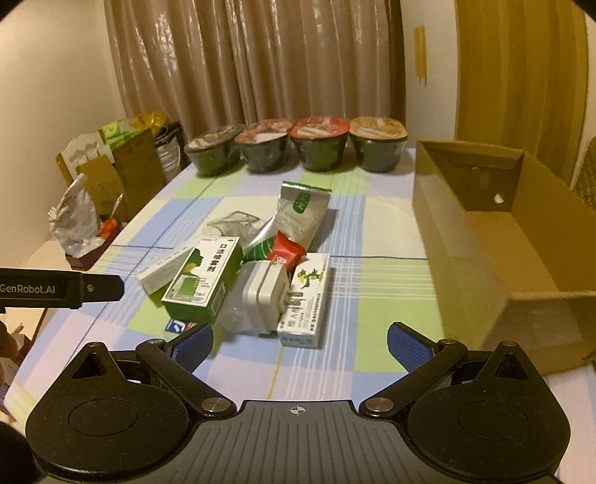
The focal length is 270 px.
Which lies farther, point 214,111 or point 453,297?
point 214,111

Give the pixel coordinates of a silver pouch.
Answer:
(300, 214)

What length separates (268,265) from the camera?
0.290 meters

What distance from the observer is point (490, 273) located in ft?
0.525

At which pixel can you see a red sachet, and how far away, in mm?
(285, 251), 343 mm

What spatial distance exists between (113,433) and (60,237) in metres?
1.280

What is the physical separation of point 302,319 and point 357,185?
356 mm

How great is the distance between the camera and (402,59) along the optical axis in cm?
111.5

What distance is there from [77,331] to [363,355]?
405 mm

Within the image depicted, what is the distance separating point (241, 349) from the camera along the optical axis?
28.6 centimetres

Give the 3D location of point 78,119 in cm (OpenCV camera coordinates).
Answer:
(-145.2, -92.9, 125.3)

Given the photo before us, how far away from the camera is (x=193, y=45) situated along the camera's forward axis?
116.8 cm

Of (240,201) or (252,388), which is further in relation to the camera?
(240,201)

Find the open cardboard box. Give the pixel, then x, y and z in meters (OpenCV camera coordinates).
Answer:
(499, 238), at (0.332, -0.033, 0.367)

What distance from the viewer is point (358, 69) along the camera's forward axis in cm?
121.5

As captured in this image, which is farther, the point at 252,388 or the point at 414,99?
the point at 414,99

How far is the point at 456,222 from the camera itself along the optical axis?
0.228 meters

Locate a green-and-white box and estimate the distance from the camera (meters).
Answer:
[203, 279], 0.285 meters

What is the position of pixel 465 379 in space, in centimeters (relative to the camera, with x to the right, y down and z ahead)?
(5.6, 4.0, 7.5)

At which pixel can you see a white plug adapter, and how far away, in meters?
[266,294], 0.262 meters

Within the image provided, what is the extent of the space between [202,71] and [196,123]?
353mm

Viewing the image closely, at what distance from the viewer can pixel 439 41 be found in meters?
0.576
